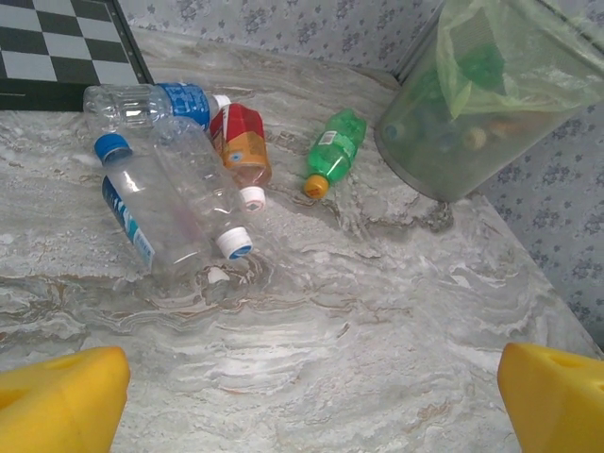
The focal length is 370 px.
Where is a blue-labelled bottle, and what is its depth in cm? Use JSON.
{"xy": [158, 222], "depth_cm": 32.0}
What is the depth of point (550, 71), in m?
0.43
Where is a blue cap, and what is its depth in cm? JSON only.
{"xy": [109, 142], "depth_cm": 35.8}
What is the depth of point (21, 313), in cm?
28.1
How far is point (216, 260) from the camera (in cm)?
38.3
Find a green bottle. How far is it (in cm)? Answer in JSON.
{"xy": [332, 155], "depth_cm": 49.1}
